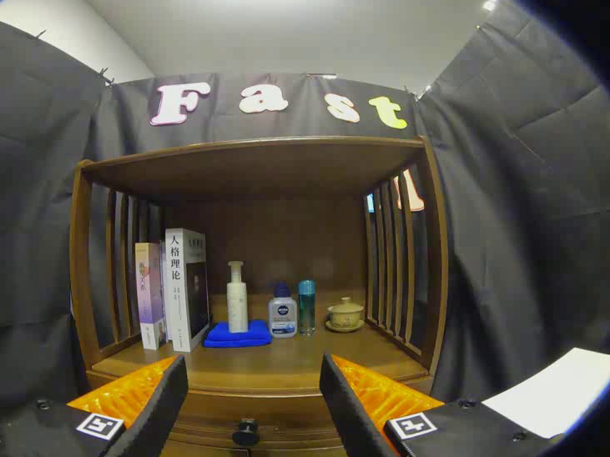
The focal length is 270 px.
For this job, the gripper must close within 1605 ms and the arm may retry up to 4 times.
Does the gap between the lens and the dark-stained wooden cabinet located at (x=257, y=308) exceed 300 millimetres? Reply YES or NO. YES
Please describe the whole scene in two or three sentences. A brown wooden cabinet with an open shelf stands in front of dark fabric, with colourful cut-out letters above it. The shelf holds books, a few bottles, a blue cloth and a small lidded cup. Two orange gripper fingers with black edges reach in from the bottom of the view.
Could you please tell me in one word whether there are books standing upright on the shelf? Yes
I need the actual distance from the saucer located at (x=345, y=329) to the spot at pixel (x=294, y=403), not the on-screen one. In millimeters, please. I'd say 281 millimetres.
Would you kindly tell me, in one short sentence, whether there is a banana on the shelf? No, there is no banana on the shelf.
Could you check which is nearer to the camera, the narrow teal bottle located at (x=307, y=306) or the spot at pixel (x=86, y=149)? The narrow teal bottle located at (x=307, y=306) is in front.
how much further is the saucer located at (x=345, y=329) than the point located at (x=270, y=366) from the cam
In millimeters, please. Looks like 169 millimetres.
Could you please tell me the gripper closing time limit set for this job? 1605 ms
